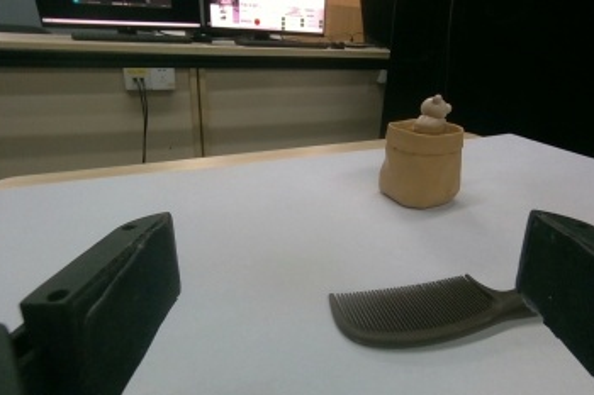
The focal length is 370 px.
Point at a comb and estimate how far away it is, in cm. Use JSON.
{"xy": [421, 311], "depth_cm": 22.9}
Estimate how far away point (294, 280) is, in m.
0.261
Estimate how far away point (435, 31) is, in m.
1.369
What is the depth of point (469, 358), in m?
0.207
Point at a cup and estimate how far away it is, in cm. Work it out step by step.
Pixel: (420, 163)
Edges: (385, 161), (459, 168)
Span in pixels = √((459 - 385)² + (168 - 161)²) = 74 px
True span ≈ 7.5 cm
Depth = focal length × true span / span in pixels = 370 × 7.5 / 74 = 37.5 cm
